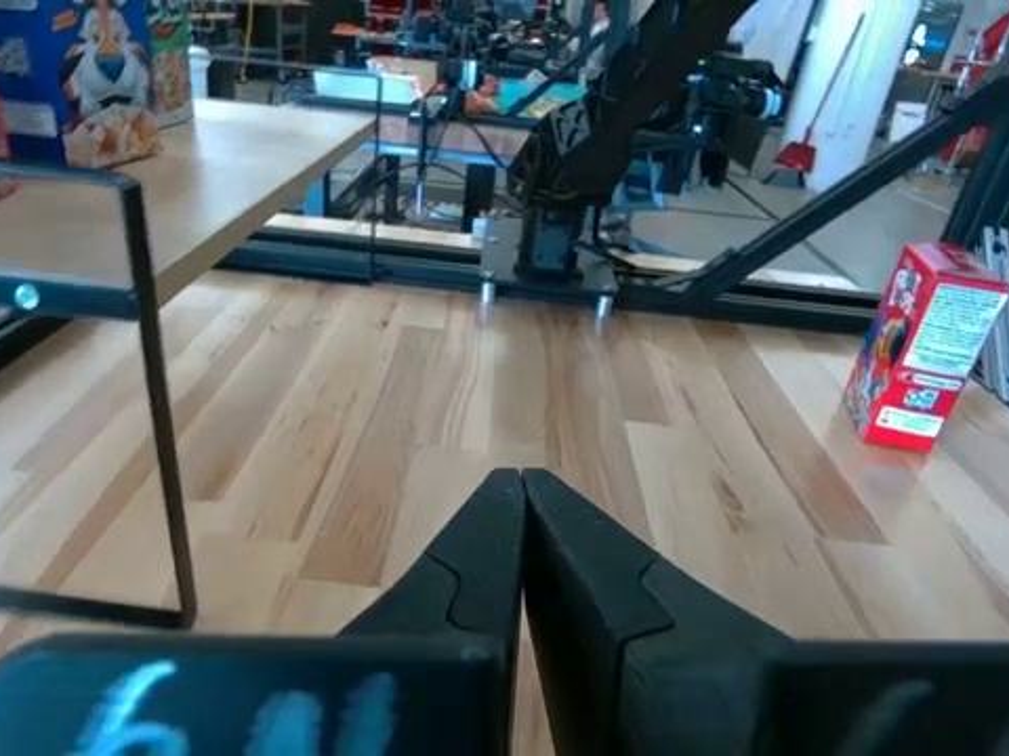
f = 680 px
From this photo, how wide is the red box at column 944, row 301? Reply in plain English. The real-world width of the red box at column 944, row 301 is close to 68 millimeters.
Can you see whether the blue cereal box at column 70, row 45 or the red box at column 944, row 301 is farther from the camera? Reply in plain English. Of the blue cereal box at column 70, row 45 and the red box at column 944, row 301, the more distant from the viewpoint is the red box.
How big is the red box at column 944, row 301 along its longest side? Reply in plain English. A ruler laid along the red box at column 944, row 301 would read about 131 millimeters.
